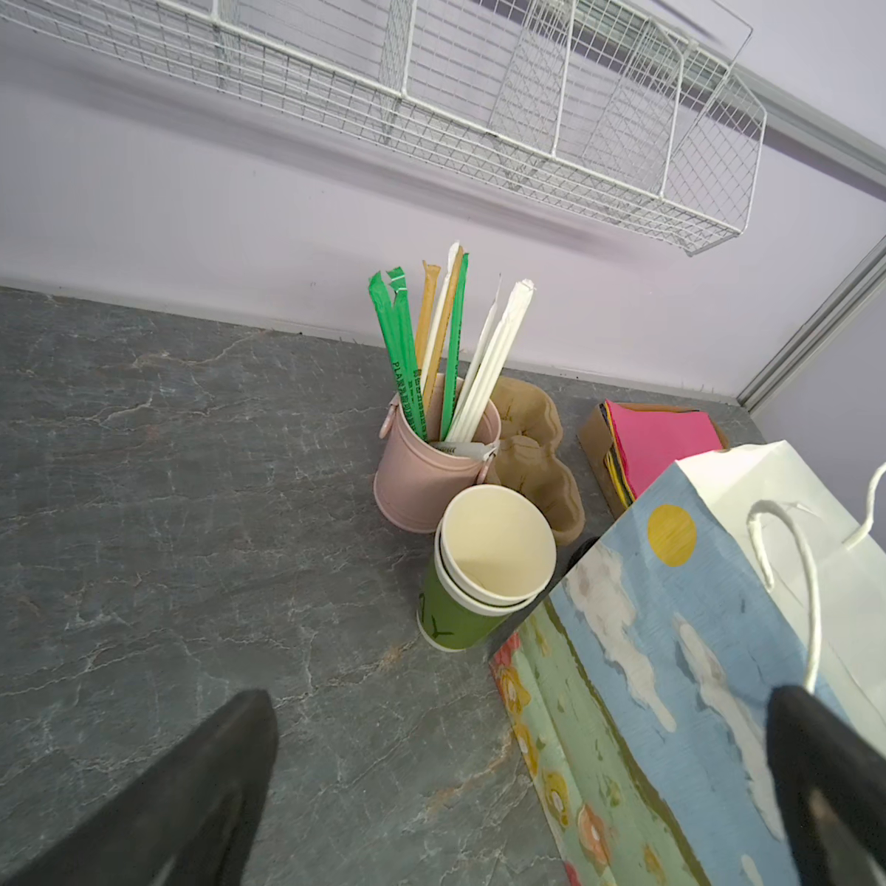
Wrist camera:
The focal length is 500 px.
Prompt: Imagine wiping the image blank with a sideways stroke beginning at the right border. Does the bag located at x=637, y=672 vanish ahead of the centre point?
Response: yes

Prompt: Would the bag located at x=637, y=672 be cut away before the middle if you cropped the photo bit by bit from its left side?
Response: no

